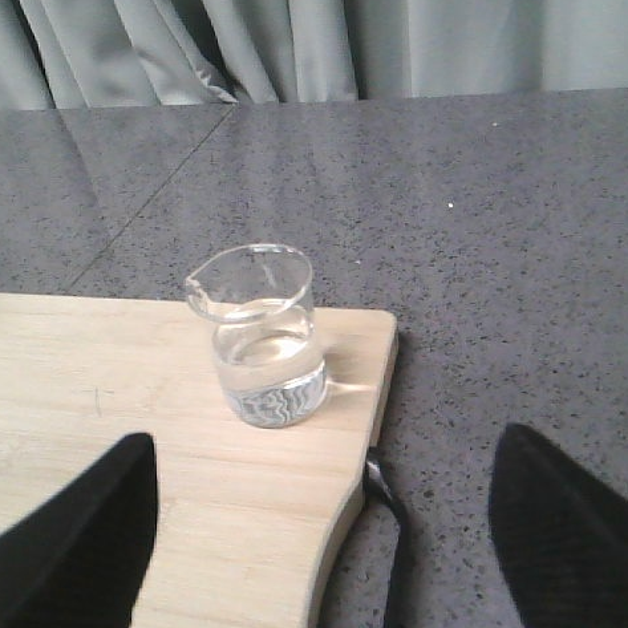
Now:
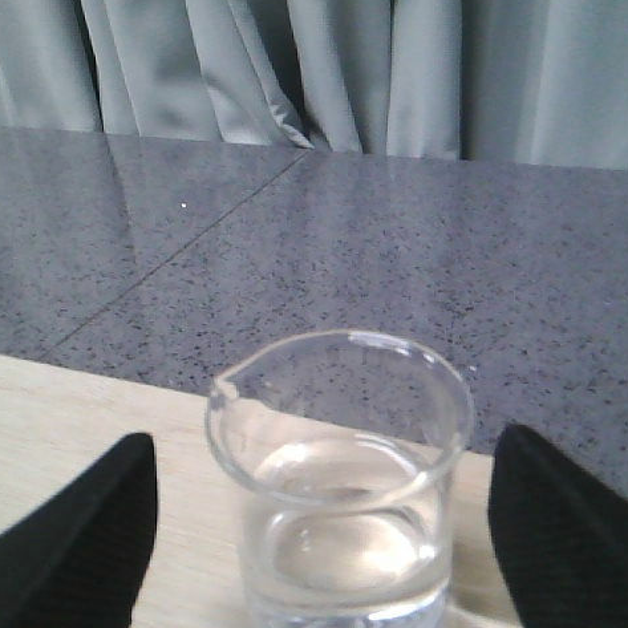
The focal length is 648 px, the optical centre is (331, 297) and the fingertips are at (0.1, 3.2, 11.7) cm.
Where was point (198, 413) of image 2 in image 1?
[181, 311]
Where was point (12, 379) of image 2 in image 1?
[53, 308]
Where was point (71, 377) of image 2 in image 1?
[92, 302]
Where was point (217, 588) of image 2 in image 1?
[207, 393]
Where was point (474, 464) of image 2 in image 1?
[346, 314]
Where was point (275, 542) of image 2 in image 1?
[234, 357]
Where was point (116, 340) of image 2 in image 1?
[113, 277]
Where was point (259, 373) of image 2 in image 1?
[208, 278]
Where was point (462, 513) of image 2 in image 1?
[336, 339]
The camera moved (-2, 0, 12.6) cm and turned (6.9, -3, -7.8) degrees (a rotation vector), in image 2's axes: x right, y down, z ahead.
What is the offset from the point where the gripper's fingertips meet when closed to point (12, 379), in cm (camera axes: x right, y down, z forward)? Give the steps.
Same point in image 1: (53, 308)
Lens distortion: small
With the camera's turn undone = (53, 308) rotated by (-6.9, 3, 7.8) degrees = (87, 350)
Shift in x = 87 - 12 = 75 px
Pixels from centre = 87 - 331 = -244 px
Depth = (focal length × move right - pixels from centre × move ahead) / shift = (648 × (-2) - (-244) × 12.6) / 75 = (-1296 - (-3074.4)) / 75 = 1778.4 / 75 = 23.7 cm
Right of the camera = (x - centre x) × depth / focal length = (12 - 331) × 23.7 / 648 = -11.7 cm
Down from the camera = (y - centre y) × depth / focal length = (379 - 297) × 23.7 / 648 = 3.0 cm
Offset = (right, down, depth) - fingertips = (-11.7, 3.0, 23.7) - (0.1, 3.2, 11.7) = (-11.8, -0.2, 12.0) cm
Between the fingers? no
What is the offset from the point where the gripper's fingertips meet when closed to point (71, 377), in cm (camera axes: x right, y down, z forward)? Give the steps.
Same point in image 1: (92, 302)
Lens distortion: small
With the camera's turn undone = (92, 302) rotated by (-6.9, 3, 7.8) degrees = (125, 350)
Shift in x = 125 - 71 = 54 px
Pixels from centre = 125 - 331 = -206 px
Depth = (focal length × move right - pixels from centre × move ahead) / shift = (648 × (-2) - (-206) × 12.6) / 54 = (-1296 - (-2595.6)) / 54 = 1299.6 / 54 = 24.1 cm
Right of the camera = (x - centre x) × depth / focal length = (71 - 331) × 24.1 / 648 = -9.7 cm
Down from the camera = (y - centre y) × depth / focal length = (377 - 297) × 24.1 / 648 = 3.0 cm
Offset = (right, down, depth) - fingertips = (-9.7, 3.0, 24.1) - (0.1, 3.2, 11.7) = (-9.8, -0.2, 12.4) cm
Between the fingers? no
